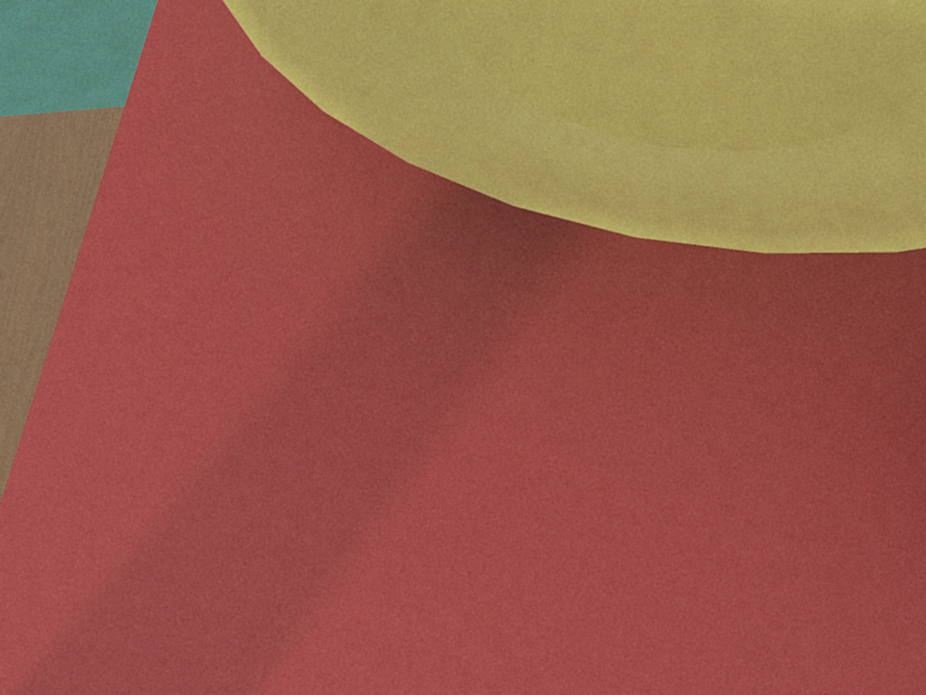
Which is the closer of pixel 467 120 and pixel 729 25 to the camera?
pixel 467 120

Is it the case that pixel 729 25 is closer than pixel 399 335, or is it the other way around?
pixel 399 335

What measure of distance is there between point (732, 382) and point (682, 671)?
36mm

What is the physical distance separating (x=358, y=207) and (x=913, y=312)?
0.076 metres

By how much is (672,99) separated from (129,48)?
1.755 meters

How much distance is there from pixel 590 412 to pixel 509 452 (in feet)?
0.037

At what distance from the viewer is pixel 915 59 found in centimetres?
13.5

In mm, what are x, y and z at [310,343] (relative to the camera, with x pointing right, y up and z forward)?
(-19, 1, 112)

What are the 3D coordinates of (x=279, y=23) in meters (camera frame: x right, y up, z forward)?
(-0.024, 0.043, 0.115)

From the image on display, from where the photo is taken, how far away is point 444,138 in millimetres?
105

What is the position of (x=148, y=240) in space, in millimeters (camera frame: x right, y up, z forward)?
(-44, 15, 122)

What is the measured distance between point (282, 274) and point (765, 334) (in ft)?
0.209

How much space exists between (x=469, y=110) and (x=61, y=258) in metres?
0.442

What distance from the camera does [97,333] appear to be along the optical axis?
0.113 meters

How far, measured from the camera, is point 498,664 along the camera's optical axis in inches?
3.53

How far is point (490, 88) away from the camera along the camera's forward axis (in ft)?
0.427

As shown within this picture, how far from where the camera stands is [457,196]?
0.126 m

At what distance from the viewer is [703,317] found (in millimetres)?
113

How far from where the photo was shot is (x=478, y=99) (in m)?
0.125

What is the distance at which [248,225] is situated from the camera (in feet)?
0.405

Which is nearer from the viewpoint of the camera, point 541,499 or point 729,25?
point 541,499
